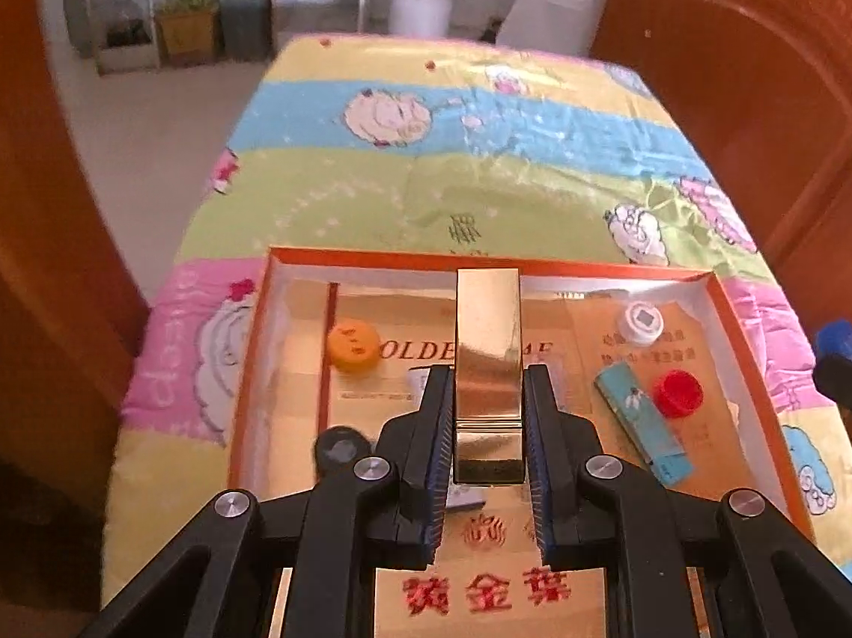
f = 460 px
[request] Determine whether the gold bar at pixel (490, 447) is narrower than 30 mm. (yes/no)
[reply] Yes.
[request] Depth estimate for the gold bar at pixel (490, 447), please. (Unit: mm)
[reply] 108
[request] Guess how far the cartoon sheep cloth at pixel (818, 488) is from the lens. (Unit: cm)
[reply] 23.8
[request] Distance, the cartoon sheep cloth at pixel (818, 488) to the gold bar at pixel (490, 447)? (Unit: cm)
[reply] 29.1
